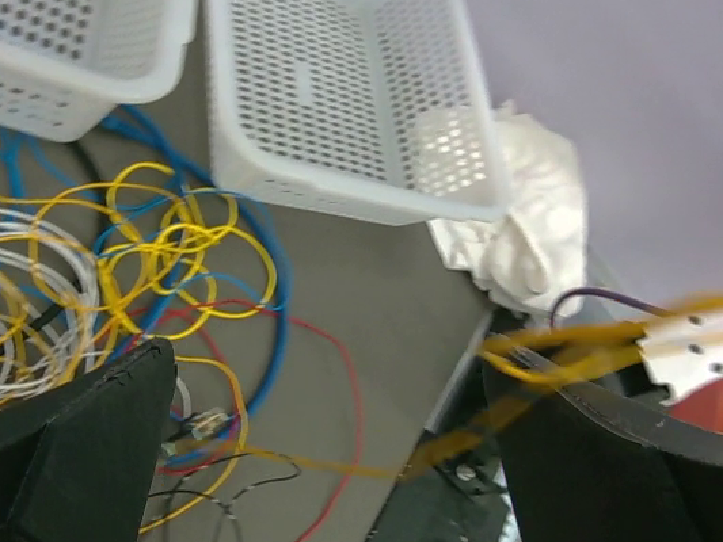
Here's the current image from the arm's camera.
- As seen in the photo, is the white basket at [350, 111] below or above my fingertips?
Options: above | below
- above
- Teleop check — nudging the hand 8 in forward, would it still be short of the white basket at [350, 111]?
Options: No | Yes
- Yes
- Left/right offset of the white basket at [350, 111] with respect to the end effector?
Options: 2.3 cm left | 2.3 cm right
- 2.3 cm right
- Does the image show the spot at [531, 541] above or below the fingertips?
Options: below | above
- below
